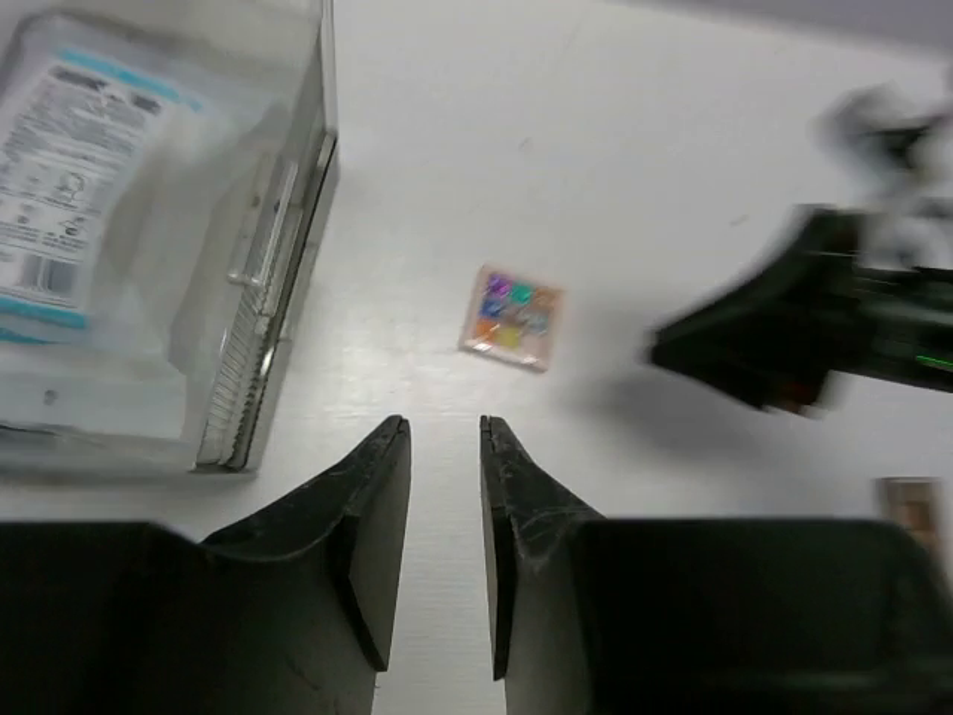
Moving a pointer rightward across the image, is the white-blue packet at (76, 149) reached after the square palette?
No
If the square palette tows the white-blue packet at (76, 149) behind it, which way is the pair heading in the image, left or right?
Right
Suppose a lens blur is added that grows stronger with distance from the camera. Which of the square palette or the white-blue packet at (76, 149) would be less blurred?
The white-blue packet
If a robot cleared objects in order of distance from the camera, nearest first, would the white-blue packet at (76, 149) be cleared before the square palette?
Yes
